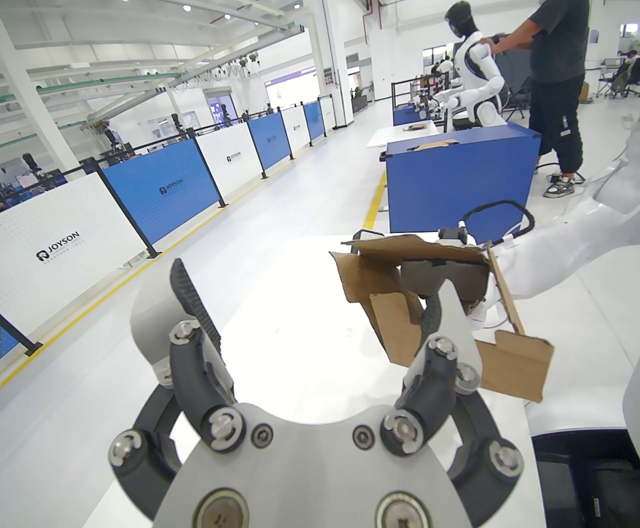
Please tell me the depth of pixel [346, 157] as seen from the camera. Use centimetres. Approximately 452.7cm
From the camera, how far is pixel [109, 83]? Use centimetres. Approximately 458.8cm
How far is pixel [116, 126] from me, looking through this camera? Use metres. Approximately 4.973m
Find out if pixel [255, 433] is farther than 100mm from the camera No
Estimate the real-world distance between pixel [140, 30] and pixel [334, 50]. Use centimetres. Approximately 416.0cm
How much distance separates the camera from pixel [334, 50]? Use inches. Approximately 210.1in
